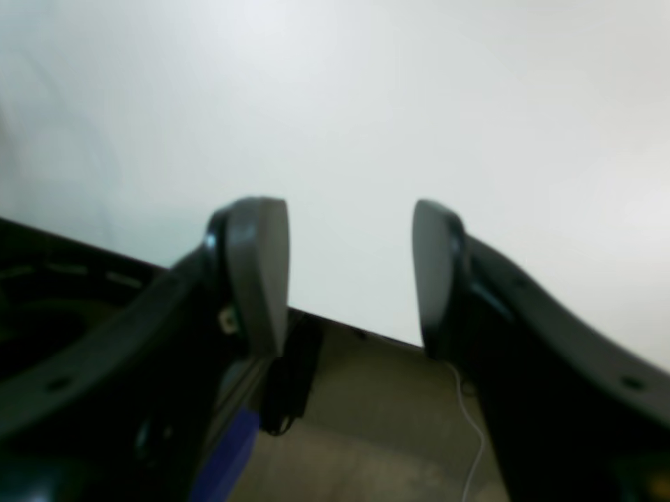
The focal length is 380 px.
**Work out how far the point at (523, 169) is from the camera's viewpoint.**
The camera is 183 millimeters from the point at (523, 169).

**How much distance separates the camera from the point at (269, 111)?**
I'd say 189 millimeters.

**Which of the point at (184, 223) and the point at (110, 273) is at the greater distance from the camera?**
My answer is the point at (110, 273).

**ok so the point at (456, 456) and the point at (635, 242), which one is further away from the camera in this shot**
It's the point at (456, 456).

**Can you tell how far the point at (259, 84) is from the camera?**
188 millimeters, roughly.

